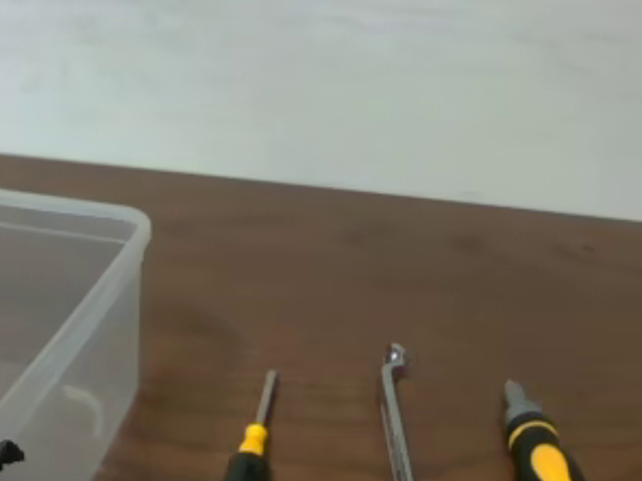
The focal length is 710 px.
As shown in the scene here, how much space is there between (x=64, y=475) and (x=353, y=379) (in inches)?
6.65

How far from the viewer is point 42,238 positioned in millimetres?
330

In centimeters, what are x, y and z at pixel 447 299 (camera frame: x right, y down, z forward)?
(8.8, 4.1, 48.3)

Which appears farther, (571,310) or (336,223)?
(336,223)

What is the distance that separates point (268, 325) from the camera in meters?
0.44

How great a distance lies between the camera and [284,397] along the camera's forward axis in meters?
0.38

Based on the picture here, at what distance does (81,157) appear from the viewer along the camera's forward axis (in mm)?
637

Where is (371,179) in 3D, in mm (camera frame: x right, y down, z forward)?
(45, -52, 621)

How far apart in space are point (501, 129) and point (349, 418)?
12.54 inches

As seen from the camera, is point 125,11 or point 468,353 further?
point 125,11

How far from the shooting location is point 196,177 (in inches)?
25.04

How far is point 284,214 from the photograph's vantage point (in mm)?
582

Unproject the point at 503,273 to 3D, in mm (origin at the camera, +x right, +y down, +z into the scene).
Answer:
(137, 25, 521)

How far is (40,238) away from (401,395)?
20.2 cm

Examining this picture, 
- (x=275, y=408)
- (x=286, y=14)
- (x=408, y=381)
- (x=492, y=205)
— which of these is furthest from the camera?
(x=492, y=205)

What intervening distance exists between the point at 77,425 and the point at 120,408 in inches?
2.41

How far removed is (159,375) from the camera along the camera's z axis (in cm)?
38.9

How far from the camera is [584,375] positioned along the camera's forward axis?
413mm

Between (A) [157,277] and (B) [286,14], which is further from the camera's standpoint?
(B) [286,14]

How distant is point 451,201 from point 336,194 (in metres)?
0.10

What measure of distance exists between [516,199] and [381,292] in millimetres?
200

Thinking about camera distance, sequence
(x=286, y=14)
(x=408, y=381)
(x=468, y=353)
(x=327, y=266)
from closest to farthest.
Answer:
(x=408, y=381), (x=468, y=353), (x=327, y=266), (x=286, y=14)

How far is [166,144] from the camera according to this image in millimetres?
623
